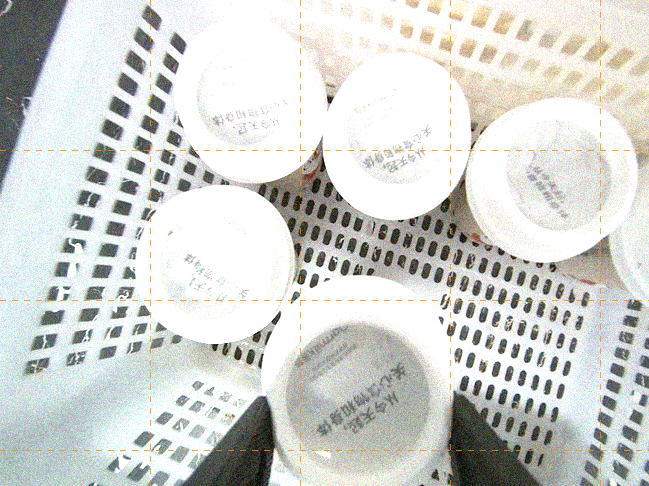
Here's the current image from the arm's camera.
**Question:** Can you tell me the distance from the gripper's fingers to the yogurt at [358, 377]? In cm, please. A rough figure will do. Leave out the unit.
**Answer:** 2

